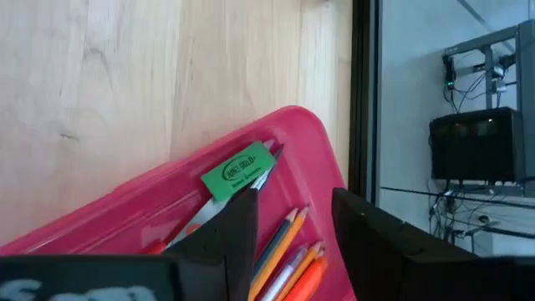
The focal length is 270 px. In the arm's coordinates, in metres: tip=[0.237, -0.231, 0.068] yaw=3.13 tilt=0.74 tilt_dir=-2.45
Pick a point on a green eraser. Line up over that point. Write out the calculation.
Green eraser: pixel (238, 170)
Going straight down, the gripper lands at: (226, 190)
Error right in the picture ≈ 0.007 m
Error up in the picture ≈ 0.011 m
Picture right, in the arm's axes = (cos(yaw), sin(yaw)) = (cos(3.13), sin(3.13)) = (-1.000, 0.012)
Picture up, in the arm's axes = (-sin(yaw), cos(yaw)) = (-0.012, -1.000)
Move = error right × picture right + error up × picture up = 0.007 × (-1.000, 0.012) + 0.011 × (-0.012, -1.000) = (-0.007, -0.011) m
Target = tip + move = (0.237, -0.231) + (-0.007, -0.011) = (0.230, -0.242) m
Length of the move = √((-0.007)² + (-0.011)²) = 0.013 m
Already lined up (within 0.02 m)? 0.013 < 0.02, so yes
